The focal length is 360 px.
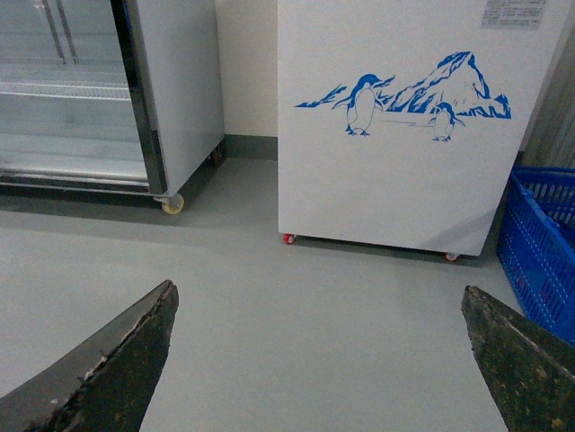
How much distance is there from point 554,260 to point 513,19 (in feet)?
1.457

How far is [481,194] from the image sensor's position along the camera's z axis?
0.787 meters

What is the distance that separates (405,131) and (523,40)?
0.242m

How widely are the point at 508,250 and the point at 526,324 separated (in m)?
0.874

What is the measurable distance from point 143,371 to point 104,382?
0.049 ft

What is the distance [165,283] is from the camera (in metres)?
0.094

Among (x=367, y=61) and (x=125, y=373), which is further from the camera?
(x=367, y=61)

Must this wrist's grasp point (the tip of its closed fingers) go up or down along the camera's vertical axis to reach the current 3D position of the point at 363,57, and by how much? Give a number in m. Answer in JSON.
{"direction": "up", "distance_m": 0.333}

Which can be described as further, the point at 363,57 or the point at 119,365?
the point at 363,57

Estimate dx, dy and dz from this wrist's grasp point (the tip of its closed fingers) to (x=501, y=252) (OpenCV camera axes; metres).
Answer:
(0.503, 0.053, 0.748)

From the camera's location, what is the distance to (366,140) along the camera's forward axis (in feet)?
2.505

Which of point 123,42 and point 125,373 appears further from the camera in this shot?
point 123,42

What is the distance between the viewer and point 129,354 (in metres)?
0.075

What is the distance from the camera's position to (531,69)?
638 millimetres

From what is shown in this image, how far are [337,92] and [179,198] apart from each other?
1.942 feet

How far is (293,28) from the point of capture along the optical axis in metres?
0.678

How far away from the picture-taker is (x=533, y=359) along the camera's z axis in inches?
2.92

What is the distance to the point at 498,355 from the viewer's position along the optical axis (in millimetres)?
84

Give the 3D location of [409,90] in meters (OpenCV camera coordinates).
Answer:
(0.237, -0.253, 0.693)

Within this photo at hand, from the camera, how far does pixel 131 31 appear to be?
0.755m

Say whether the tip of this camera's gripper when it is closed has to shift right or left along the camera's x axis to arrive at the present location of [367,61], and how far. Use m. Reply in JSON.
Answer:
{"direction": "right", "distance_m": 0.144}

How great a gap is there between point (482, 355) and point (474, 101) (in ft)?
2.352

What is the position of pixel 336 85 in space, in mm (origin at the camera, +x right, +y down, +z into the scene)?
(99, -272, 715)

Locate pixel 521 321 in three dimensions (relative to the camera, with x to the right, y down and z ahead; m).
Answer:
(0.054, 0.023, 0.082)

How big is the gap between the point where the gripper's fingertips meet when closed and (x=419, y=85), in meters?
0.692
